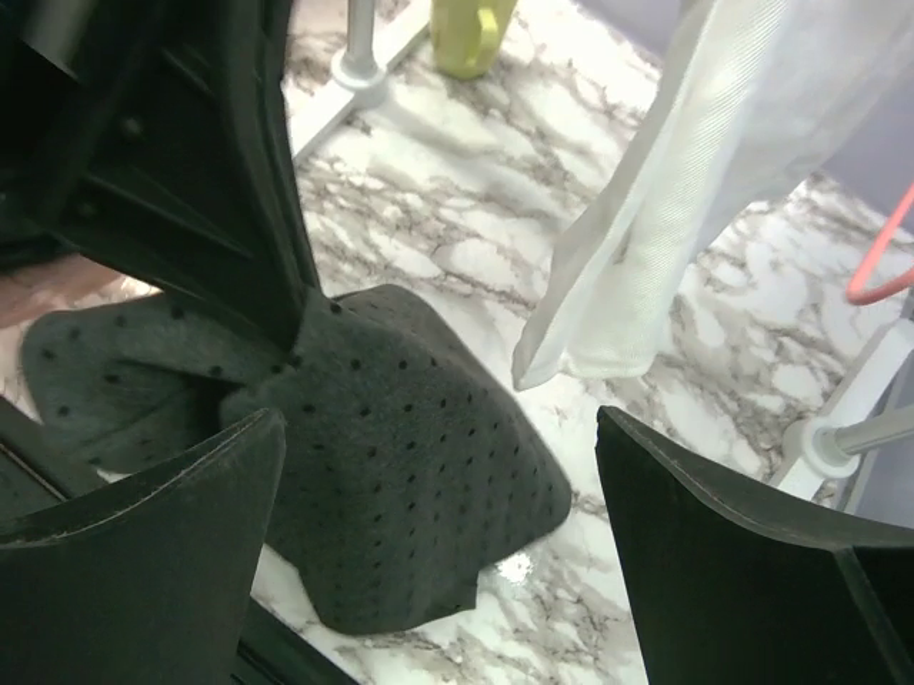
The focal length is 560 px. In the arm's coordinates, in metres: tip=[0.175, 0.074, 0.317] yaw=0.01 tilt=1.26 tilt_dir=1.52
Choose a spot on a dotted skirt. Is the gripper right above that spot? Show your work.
Dotted skirt: at (400, 491)
Going straight down, the gripper lands at: (400, 484)
Offset right in the picture ≈ 0.000 m
Offset up in the picture ≈ -0.002 m
Picture right, in the arm's axes = (cos(yaw), sin(yaw)) = (cos(0.01), sin(0.01)) = (1.000, 0.010)
Picture up, in the arm's axes = (-sin(yaw), cos(yaw)) = (-0.010, 1.000)
Move = offset right · picture right + offset up · picture up = 0.000 · (1.000, 0.010) + (-0.002) · (-0.010, 1.000) = (0.000, -0.002) m
New position = tip + move = (0.175, 0.074) + (0.000, -0.002) = (0.175, 0.072) m
Length of the move = √(0.000² + (-0.002)²) = 0.002 m
Lined up (within 0.02 m)? 0.002 < 0.02, so yes
